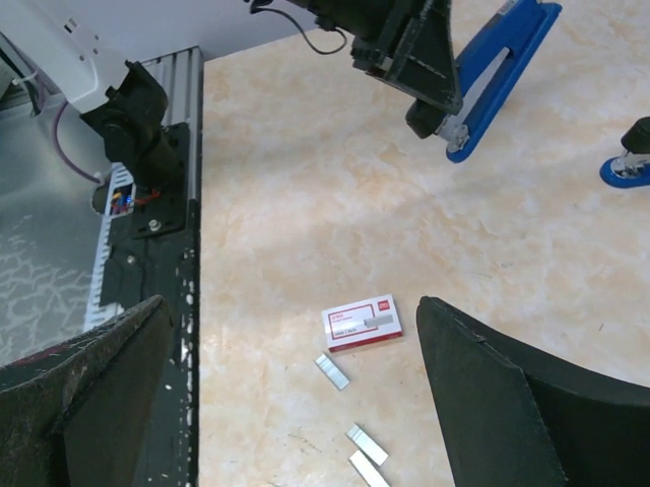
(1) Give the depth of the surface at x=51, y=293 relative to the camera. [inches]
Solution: 19.9
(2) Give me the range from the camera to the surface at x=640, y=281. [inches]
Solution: 15.3
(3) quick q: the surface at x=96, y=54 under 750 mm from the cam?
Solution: Yep.
